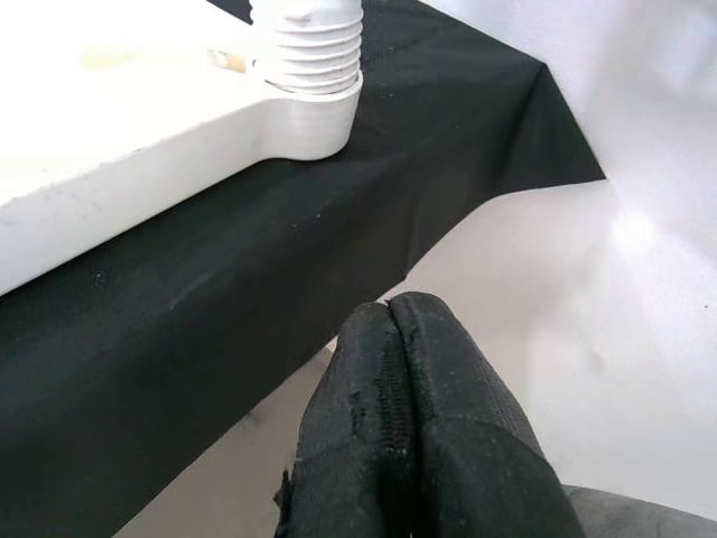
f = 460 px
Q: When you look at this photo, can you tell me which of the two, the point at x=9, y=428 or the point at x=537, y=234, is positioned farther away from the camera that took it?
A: point at x=537, y=234
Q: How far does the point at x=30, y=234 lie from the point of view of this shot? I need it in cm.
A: 16.6
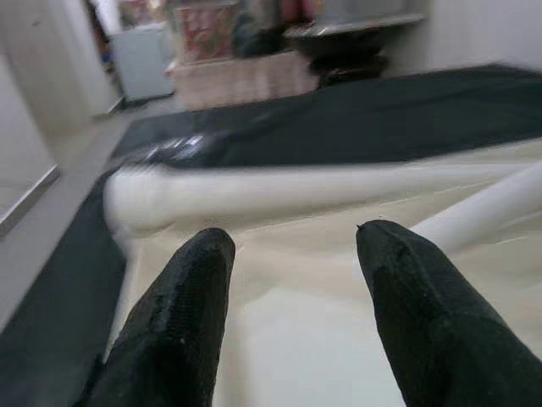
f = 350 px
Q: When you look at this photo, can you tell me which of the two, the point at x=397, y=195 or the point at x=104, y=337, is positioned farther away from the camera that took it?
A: point at x=397, y=195
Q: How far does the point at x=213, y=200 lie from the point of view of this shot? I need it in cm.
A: 26.8
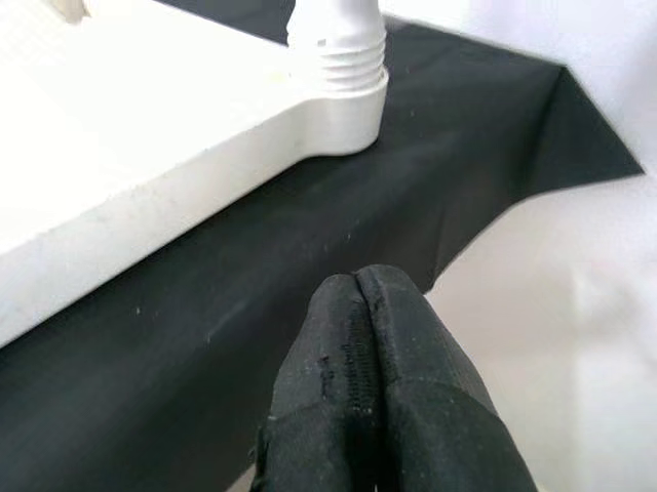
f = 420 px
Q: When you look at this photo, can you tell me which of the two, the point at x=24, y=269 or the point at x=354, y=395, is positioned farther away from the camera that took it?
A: point at x=24, y=269
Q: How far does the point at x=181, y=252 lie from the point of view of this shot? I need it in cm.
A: 18.5
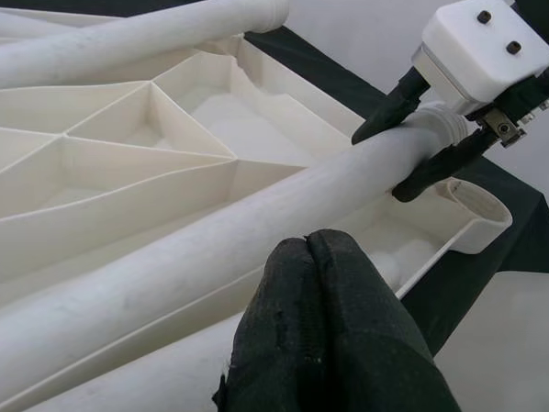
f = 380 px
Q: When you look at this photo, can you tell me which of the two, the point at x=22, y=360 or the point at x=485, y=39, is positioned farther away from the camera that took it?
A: point at x=485, y=39
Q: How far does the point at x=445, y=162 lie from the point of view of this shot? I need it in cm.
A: 23.6
